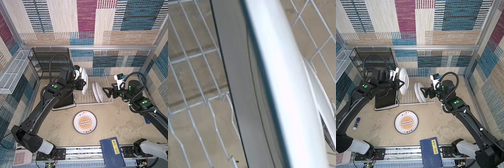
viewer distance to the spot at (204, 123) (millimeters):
440
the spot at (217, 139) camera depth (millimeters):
432
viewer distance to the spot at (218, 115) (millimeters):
447
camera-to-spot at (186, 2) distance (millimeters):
530
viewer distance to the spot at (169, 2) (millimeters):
517
